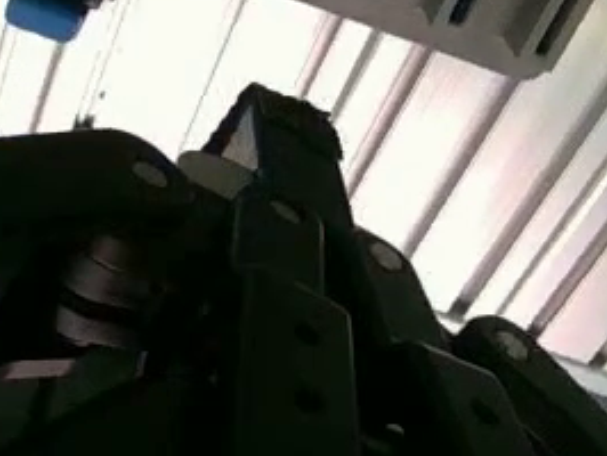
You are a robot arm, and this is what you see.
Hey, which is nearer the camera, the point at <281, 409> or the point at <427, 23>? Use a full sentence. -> Of the point at <281, 409> and the point at <427, 23>, the shallower in depth is the point at <281, 409>.
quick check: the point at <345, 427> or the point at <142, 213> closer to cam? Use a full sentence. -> In this photo, of the point at <345, 427> and the point at <142, 213>, the one closer to the camera is the point at <345, 427>.
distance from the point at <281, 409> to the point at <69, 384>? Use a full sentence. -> The point at <69, 384> lies at a distance from the point at <281, 409> of about 36 millimetres.
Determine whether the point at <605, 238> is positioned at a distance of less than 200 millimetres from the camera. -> No.
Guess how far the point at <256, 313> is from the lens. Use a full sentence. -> From the viewpoint of this photo, the point at <256, 313> is 92 millimetres away.
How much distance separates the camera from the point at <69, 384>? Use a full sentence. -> The point at <69, 384> lies at roughly 106 millimetres from the camera.
